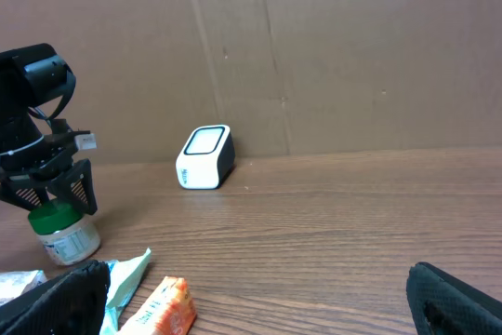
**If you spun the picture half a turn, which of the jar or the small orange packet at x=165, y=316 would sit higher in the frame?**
the small orange packet

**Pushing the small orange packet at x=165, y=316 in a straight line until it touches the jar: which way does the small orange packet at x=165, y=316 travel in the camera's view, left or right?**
left

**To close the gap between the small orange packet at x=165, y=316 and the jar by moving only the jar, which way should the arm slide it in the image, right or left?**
right

